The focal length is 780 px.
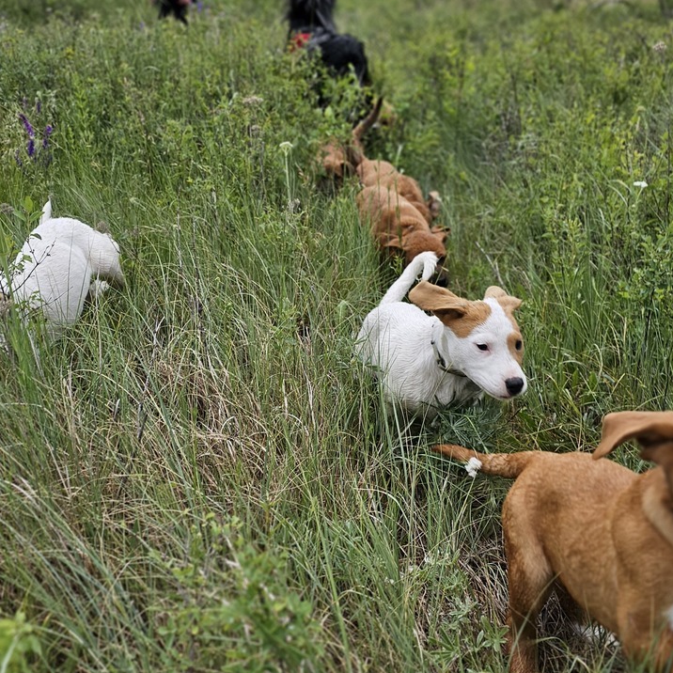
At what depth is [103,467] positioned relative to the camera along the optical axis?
105 inches

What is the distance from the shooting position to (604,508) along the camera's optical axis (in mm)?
2273

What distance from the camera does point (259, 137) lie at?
15.0ft

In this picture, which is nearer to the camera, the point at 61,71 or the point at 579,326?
the point at 579,326

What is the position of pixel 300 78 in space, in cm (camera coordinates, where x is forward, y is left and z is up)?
(585, 27, 190)

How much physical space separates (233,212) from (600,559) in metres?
2.62

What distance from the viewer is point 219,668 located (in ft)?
6.76

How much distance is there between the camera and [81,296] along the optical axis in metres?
3.60

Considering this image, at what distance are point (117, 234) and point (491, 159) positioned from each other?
3.31 m

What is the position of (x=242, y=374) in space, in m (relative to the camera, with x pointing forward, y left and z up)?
(3.27, 0.40, -0.16)

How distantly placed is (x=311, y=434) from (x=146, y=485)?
76 cm

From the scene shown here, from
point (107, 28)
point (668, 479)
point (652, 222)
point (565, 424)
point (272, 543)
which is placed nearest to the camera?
point (668, 479)

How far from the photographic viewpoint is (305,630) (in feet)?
5.89

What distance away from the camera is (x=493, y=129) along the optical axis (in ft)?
20.5

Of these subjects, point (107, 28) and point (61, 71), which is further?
point (107, 28)

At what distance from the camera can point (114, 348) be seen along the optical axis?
10.4 feet

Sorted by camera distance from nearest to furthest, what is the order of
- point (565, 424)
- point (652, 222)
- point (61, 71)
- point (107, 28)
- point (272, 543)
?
point (272, 543) → point (565, 424) → point (652, 222) → point (61, 71) → point (107, 28)

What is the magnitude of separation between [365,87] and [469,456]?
14.5 feet

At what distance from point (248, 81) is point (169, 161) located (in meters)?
1.48

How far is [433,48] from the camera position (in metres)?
8.39

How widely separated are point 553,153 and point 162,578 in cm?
377

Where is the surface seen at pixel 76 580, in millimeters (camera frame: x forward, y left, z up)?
(2181, 756, -709)

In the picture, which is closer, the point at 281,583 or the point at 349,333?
the point at 281,583
